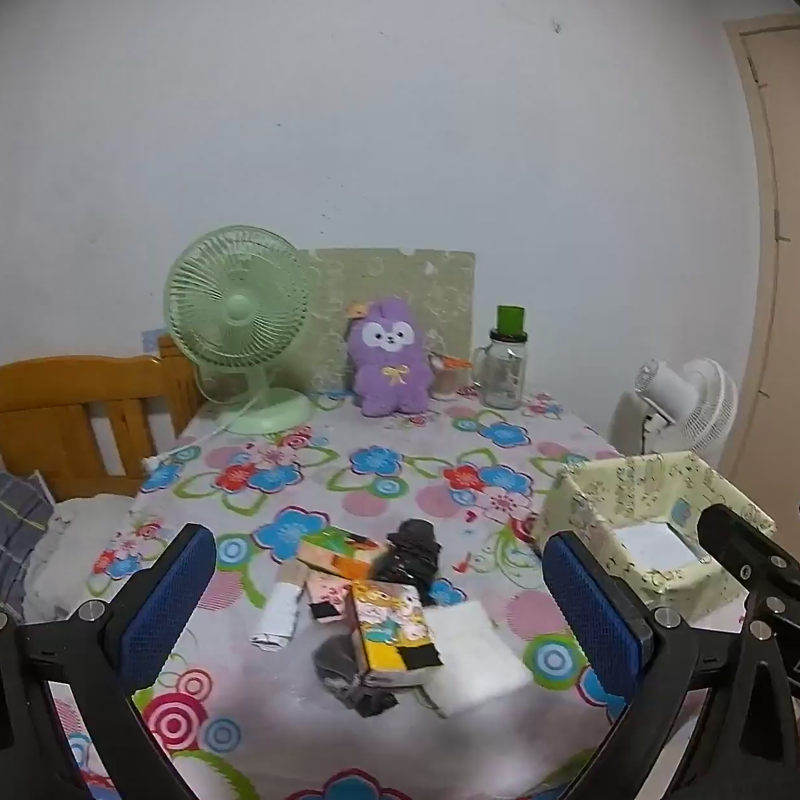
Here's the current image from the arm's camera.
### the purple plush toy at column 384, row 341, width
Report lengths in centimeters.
12.7 cm.

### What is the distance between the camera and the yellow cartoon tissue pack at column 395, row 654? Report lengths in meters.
0.209 m.

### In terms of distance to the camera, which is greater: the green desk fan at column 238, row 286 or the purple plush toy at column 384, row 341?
The purple plush toy.

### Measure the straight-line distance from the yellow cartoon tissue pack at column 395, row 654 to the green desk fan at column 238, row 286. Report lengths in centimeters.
47.2 cm.

